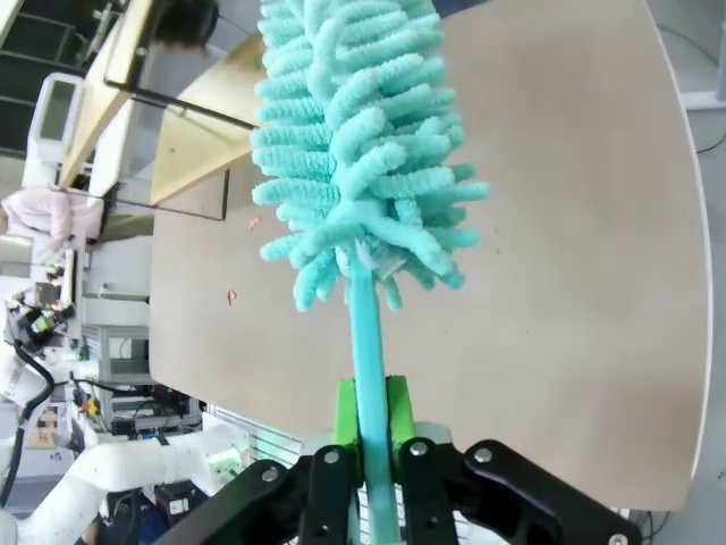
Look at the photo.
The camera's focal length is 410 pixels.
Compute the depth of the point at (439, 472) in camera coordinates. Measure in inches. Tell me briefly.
About 3.8 in.
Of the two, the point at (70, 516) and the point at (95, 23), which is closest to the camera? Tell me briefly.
The point at (70, 516) sits closer.
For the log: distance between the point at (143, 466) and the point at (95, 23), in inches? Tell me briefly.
Approximately 204.1 in.
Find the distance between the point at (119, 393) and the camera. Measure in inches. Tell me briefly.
Looks like 92.6 in.
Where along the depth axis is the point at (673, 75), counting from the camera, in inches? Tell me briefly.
Somewhere near 11.6 in.
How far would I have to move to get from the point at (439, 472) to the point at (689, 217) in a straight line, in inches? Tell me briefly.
roughly 14.7 in
